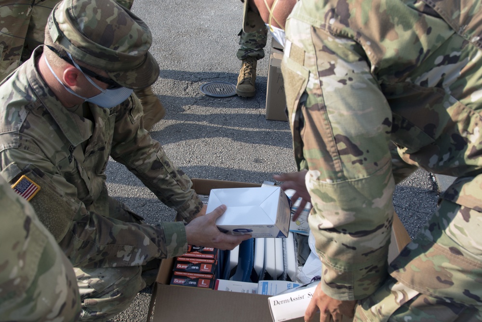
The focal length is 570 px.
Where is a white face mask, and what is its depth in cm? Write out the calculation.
Pixel: (104, 95)
Endpoints: (43, 56), (123, 101)
Apparent size = √((123 − 43)² + (101 − 56)²) = 92 px
Actual size ≈ 23.8 cm
Depth = focal length × actual size / apparent size = 570 × 23.8 / 92 = 147.5 cm
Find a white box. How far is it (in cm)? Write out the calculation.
Pixel: (252, 211)
Endpoints: (208, 203), (290, 216)
Apparent size = √((290 − 208)² + (216 − 203)²) = 83 px
Actual size ≈ 22.2 cm
Depth = focal length × actual size / apparent size = 570 × 22.2 / 83 = 152.5 cm
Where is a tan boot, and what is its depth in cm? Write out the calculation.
Pixel: (150, 107)
Endpoints: (144, 88), (154, 123)
Apparent size = √((154 − 144)² + (123 − 88)²) = 36 px
Actual size ≈ 14.0 cm
Depth = focal length × actual size / apparent size = 570 × 14.0 / 36 = 221.7 cm
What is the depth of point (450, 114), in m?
1.220
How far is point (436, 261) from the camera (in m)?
1.268
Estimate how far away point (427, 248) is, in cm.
128.3
